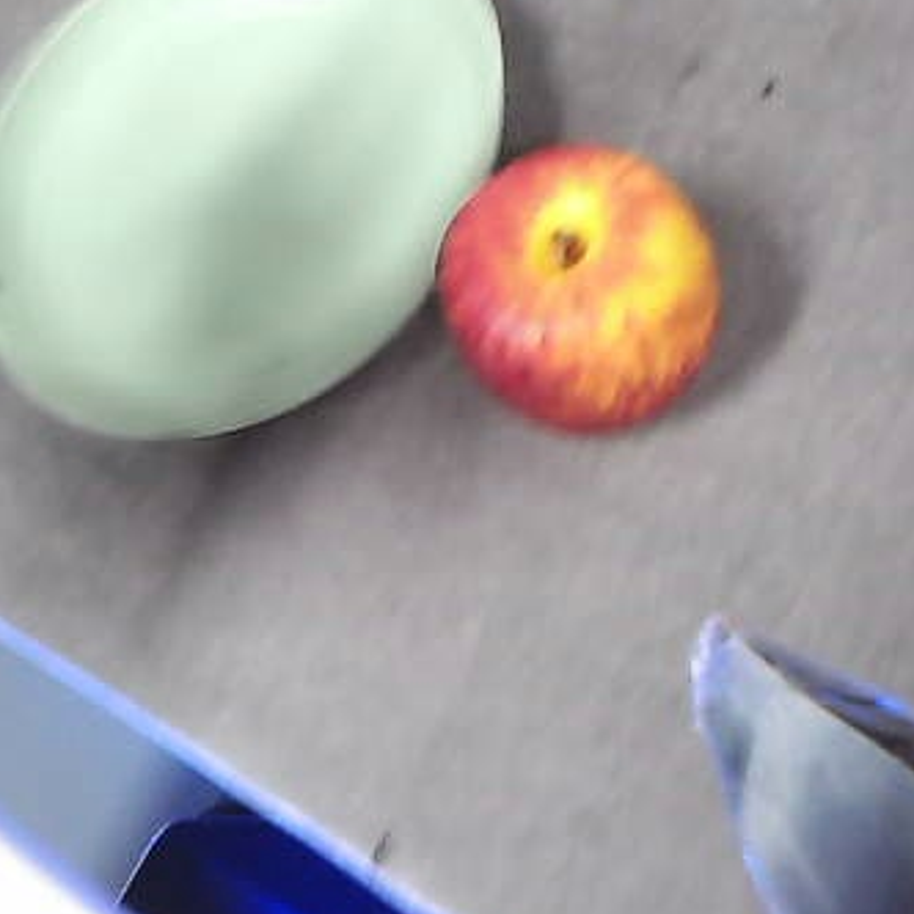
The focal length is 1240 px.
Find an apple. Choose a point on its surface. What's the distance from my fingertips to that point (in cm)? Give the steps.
Where the fingertips would meet: pixel (279, 653), depth ~ 13.4 cm
Apple: pixel (579, 293), depth ~ 30.4 cm
Ahead = object depth - fingertip depth = 30.4 - 13.4 = 17.0 cm
Right of the fingertips ~ 7.3 cm
Down from the fingertips ~ -5.6 cm
Straight-line distance = sqrt(ahead**2 + right**2 + down**2) = sqrt(17.0**2 + 7.3**2 + (-5.6)**2) = 19.3 cm
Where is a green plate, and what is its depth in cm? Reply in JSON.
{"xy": [218, 183], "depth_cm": 44.6}
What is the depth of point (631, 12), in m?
0.40
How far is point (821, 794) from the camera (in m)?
0.11
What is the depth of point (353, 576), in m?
0.37
